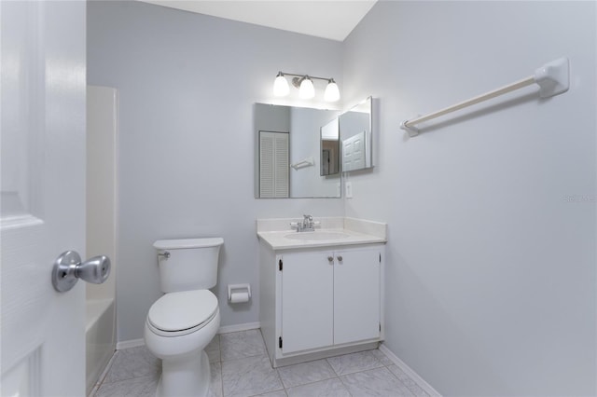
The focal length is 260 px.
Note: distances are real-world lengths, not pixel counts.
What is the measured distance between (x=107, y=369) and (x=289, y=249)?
132 cm

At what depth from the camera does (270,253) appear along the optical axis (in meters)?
1.66

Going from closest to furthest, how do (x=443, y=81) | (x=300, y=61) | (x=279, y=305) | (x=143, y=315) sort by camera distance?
(x=443, y=81) < (x=279, y=305) < (x=143, y=315) < (x=300, y=61)

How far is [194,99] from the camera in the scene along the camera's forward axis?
1917 millimetres

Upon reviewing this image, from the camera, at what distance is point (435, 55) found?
4.37ft

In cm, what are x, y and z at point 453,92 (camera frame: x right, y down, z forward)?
(73, -50, 123)

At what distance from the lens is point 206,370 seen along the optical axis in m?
1.51

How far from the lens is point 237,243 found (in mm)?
2010

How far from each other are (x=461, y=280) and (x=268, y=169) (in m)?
1.47

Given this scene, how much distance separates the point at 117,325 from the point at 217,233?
90cm

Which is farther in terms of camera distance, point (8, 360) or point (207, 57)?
point (207, 57)

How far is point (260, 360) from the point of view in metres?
1.66

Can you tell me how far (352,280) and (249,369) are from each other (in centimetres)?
82

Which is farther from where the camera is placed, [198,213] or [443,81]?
[198,213]

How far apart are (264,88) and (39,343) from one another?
203cm

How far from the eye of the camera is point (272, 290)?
157 cm

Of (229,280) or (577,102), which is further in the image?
(229,280)

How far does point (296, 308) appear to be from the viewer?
1.54m

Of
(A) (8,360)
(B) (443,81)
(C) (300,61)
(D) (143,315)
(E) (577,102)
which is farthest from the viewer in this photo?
(C) (300,61)

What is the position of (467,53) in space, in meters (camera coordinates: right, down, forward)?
(0.75, -0.64, 1.16)

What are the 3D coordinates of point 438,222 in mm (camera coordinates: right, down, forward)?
(708, 120, 1313)

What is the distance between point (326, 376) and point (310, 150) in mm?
1601

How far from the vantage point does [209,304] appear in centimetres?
143
